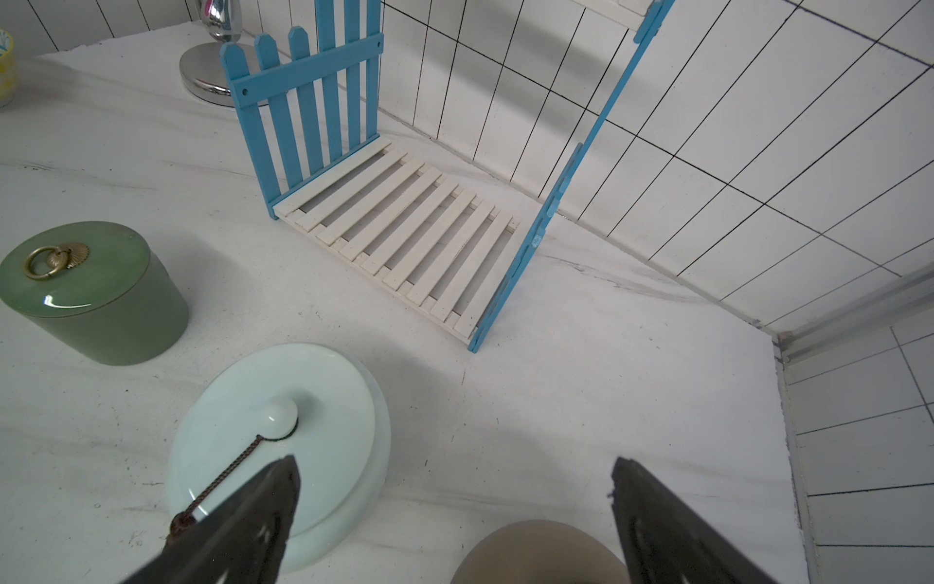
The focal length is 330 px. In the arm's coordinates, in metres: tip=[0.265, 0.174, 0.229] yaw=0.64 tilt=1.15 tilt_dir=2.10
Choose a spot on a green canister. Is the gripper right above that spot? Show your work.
Green canister: pixel (85, 281)
Where the gripper would land: (392, 537)
Error right in the image ≈ -0.236 m
Error up in the image ≈ 0.126 m
Image right, in the arm's axes = (cos(yaw), sin(yaw)) = (cos(0.64), sin(0.64)) = (0.802, 0.597)
Image up, in the arm's axes = (-sin(yaw), cos(yaw)) = (-0.597, 0.802)
Move = error right × image right + error up × image up = -0.236 × (0.802, 0.597) + 0.126 × (-0.597, 0.802) = (-0.264, -0.040) m
Target = tip + move = (0.265, 0.174) + (-0.264, -0.040) = (0.001, 0.134) m
Distance to move = √((-0.264)² + (-0.040)²) = 0.267 m
Lined up (within 0.02 m)? 0.267 ≥ 0.02, so no
